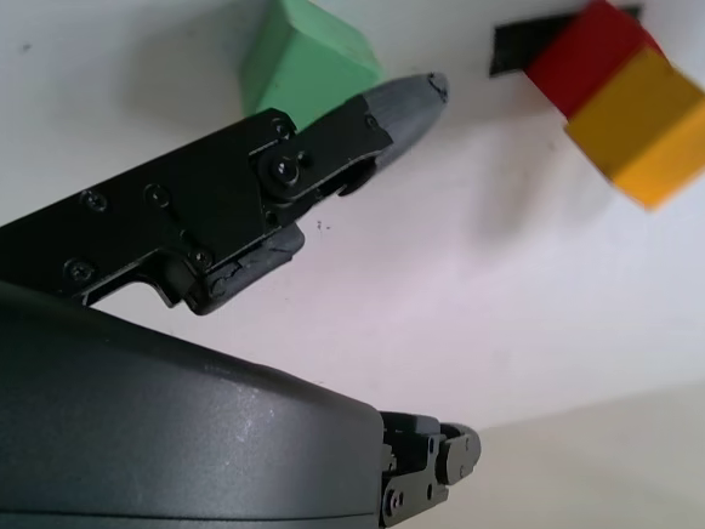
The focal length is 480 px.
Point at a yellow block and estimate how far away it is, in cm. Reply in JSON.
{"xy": [651, 128], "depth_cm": 20.6}
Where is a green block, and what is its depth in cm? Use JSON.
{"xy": [311, 61], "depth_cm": 19.5}
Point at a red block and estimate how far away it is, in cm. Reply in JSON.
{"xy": [596, 45], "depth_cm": 23.2}
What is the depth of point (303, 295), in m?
0.374
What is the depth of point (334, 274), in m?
0.363
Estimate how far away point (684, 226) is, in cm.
38.7
